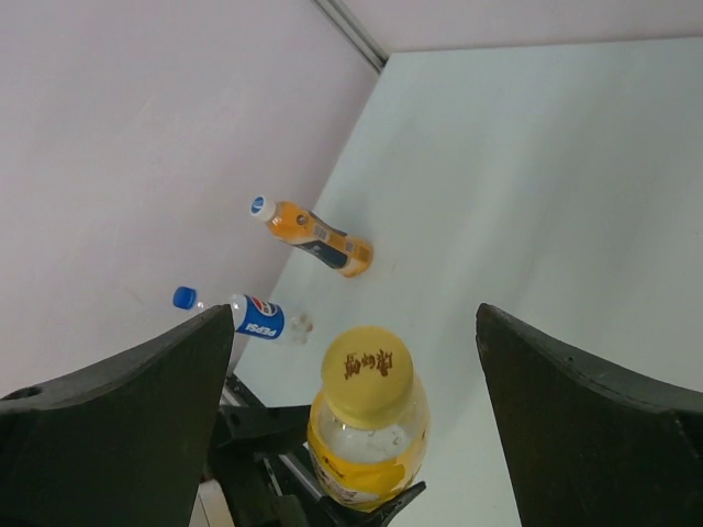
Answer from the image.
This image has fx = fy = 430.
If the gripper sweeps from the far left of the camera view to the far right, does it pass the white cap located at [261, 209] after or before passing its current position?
before
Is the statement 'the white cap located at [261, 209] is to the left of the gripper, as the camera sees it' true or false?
true
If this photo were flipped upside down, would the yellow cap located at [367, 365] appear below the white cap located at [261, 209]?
no
